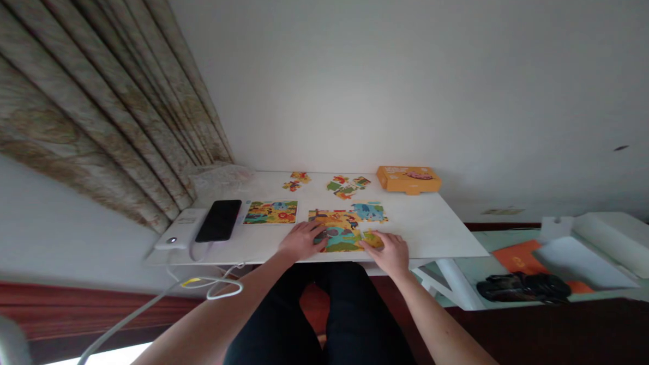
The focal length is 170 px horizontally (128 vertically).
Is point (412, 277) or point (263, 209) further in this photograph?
point (263, 209)

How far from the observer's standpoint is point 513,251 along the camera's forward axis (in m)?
0.70

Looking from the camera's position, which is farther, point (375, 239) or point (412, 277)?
point (375, 239)

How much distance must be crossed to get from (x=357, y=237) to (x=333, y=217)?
0.11 meters

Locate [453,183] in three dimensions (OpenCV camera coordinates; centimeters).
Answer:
(83.2, 1.2, 105.6)

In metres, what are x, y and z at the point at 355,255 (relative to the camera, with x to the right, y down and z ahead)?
(0.084, 0.259, 0.447)

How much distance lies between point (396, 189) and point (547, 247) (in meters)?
0.57

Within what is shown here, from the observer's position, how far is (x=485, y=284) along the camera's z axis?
0.62 meters

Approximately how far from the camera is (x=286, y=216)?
547mm

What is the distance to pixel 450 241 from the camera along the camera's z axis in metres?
0.48

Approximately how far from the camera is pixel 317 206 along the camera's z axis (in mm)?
588

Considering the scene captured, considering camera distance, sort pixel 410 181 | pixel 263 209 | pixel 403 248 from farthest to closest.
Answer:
pixel 410 181
pixel 263 209
pixel 403 248

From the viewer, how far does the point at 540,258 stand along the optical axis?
57.7cm

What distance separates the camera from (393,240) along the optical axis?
0.44 meters

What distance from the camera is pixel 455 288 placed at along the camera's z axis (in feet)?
2.10

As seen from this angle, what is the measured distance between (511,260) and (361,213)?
70.3cm

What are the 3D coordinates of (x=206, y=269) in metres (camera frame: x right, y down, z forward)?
(-0.307, 0.303, 0.456)

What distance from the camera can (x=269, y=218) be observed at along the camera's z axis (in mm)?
538

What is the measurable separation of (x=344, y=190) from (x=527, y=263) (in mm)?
806

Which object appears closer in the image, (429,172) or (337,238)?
(337,238)

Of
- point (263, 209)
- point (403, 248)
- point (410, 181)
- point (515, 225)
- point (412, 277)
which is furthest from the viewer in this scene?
point (515, 225)

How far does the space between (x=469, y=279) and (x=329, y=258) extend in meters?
0.64

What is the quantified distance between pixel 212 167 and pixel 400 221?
0.63 metres
